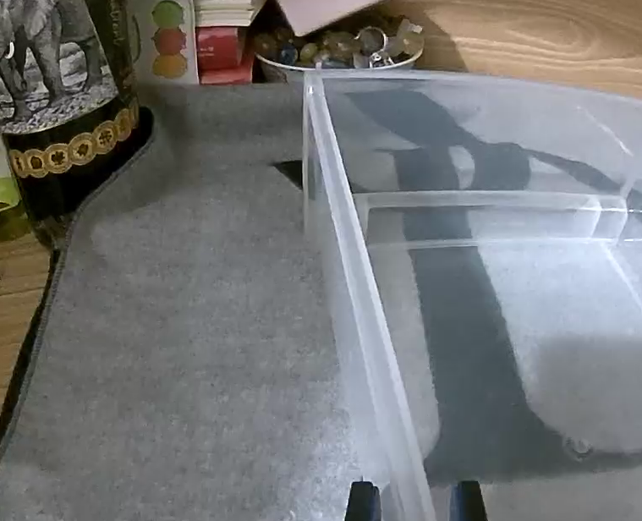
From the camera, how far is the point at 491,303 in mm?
203

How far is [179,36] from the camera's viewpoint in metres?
0.262

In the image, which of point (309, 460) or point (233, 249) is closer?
point (309, 460)

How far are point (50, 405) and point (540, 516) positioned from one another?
0.177m

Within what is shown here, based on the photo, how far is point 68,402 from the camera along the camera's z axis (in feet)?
0.564

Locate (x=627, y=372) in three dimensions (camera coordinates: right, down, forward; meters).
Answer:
(0.121, 0.041, 0.177)

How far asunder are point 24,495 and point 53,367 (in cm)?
5.4

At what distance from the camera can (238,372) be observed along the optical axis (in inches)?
7.09

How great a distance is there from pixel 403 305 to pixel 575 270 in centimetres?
8.8

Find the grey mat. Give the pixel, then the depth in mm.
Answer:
[181,372], 180 mm

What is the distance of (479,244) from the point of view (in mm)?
230

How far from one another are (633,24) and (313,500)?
44.2cm

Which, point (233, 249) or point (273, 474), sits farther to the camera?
point (233, 249)

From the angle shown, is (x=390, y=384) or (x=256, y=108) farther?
(x=256, y=108)

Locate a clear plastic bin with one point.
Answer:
(595, 364)

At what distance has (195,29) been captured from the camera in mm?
263

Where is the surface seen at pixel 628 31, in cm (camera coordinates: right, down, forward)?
(24.7, -21.4, 36.3)

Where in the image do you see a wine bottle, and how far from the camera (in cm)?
[54, 42], 17.8 cm

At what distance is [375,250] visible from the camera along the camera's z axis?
0.225 meters

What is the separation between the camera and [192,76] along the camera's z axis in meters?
0.278
